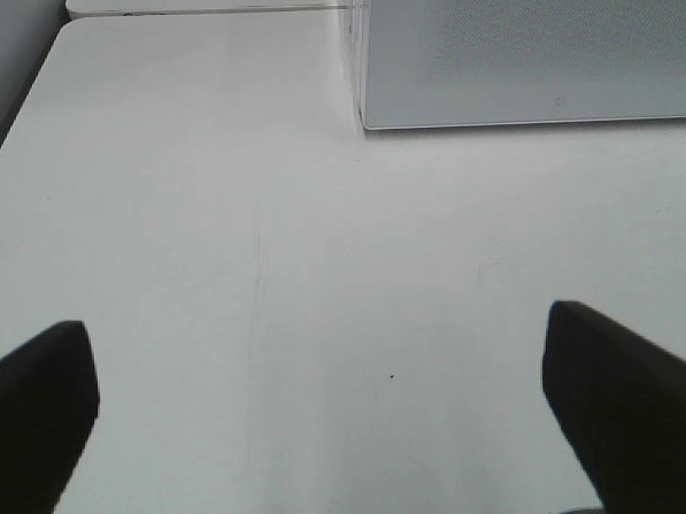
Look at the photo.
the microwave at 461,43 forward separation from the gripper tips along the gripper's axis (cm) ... 38.5
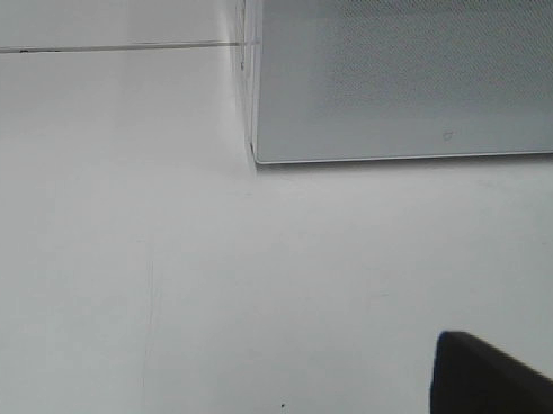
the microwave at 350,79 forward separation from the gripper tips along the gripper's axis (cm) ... 38.5
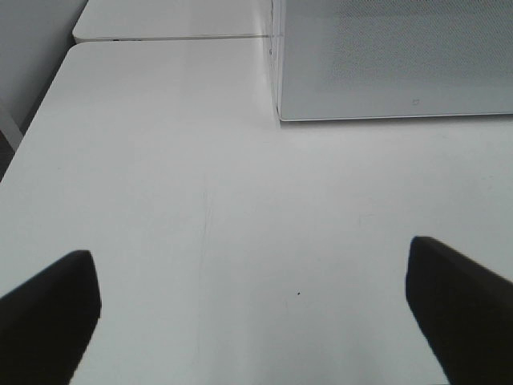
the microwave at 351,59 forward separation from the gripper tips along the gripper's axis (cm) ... 37.9
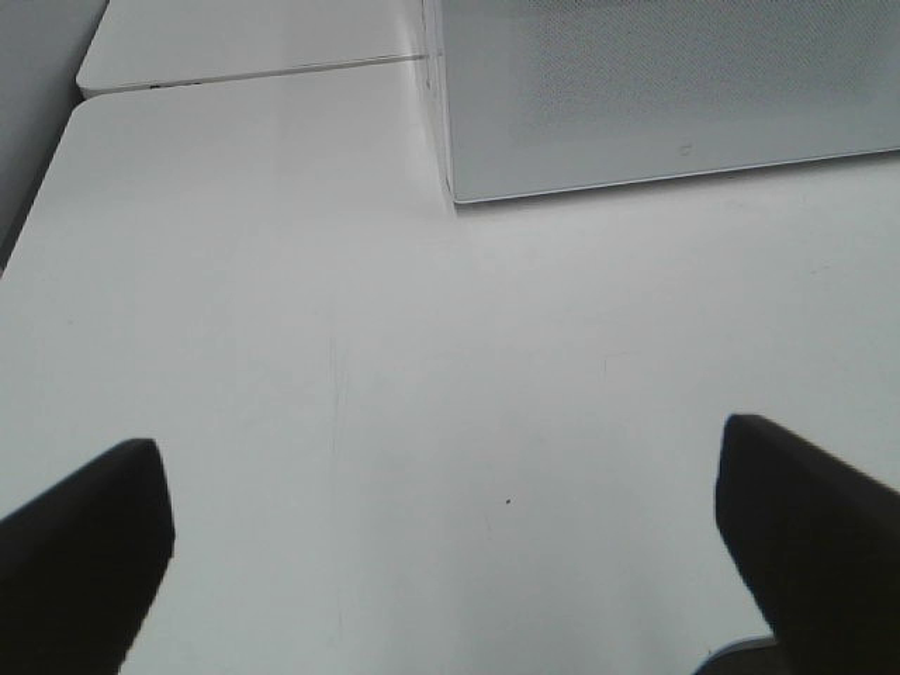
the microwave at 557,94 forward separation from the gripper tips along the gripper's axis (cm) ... 38.5
